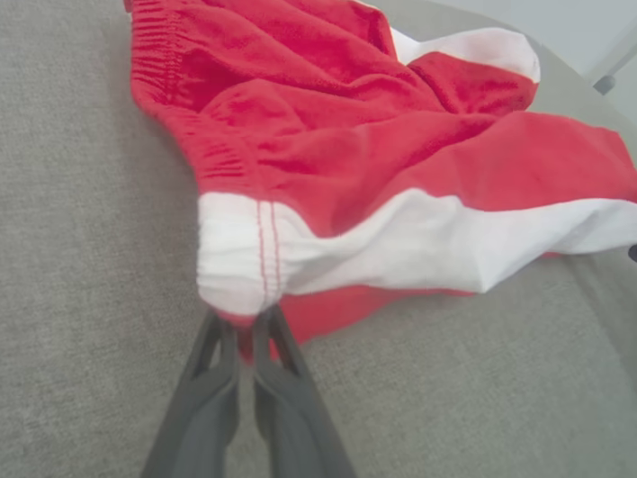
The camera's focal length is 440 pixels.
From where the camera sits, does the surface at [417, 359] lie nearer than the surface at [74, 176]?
no
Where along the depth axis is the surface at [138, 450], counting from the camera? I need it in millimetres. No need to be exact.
114 millimeters
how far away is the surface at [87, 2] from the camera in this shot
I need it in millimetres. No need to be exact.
223 millimeters
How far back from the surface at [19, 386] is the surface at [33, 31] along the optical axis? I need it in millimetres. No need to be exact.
83 millimeters
